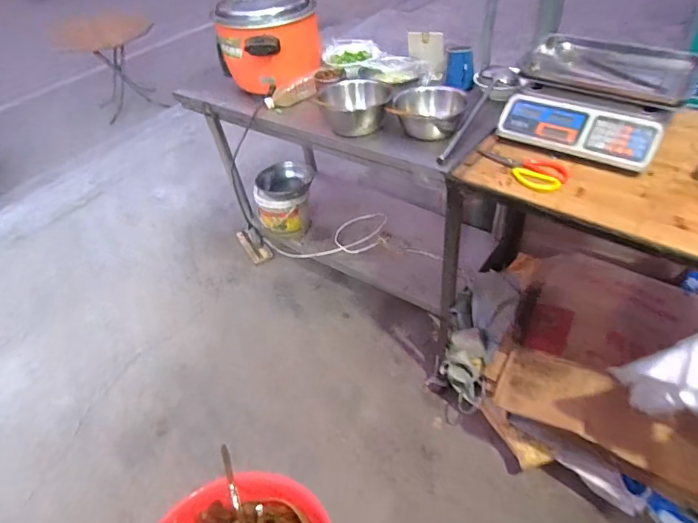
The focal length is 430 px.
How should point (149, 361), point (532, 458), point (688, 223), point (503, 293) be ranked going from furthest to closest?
1. point (149, 361)
2. point (503, 293)
3. point (532, 458)
4. point (688, 223)

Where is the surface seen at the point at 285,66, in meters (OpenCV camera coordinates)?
(-0.197, -0.617, 1.374)

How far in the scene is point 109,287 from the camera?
2.00 m

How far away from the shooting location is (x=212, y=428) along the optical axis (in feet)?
4.79

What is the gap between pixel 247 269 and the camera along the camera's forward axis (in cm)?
193.6

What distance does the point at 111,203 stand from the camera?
241.6cm

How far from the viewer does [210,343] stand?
1.69 meters

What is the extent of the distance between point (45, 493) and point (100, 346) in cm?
53.7

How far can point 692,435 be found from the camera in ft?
2.72

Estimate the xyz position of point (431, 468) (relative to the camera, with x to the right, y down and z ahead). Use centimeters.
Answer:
(24.0, 60.2, 123.1)

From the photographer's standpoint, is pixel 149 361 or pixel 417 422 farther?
pixel 149 361

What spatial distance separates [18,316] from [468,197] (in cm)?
197.6

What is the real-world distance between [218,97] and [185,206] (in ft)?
3.46

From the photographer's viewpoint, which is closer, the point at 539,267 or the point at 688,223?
the point at 688,223

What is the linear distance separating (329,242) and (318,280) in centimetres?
18.5

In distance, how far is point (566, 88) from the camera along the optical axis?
0.87 m

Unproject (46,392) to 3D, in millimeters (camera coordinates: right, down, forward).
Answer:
(-1094, 479, 1647)

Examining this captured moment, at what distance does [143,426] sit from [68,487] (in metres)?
0.24

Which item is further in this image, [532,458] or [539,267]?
[539,267]

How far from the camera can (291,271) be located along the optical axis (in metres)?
1.91

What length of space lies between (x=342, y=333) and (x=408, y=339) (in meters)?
0.26

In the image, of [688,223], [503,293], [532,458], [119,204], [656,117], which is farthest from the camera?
[119,204]

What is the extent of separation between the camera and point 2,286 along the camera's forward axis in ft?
6.87
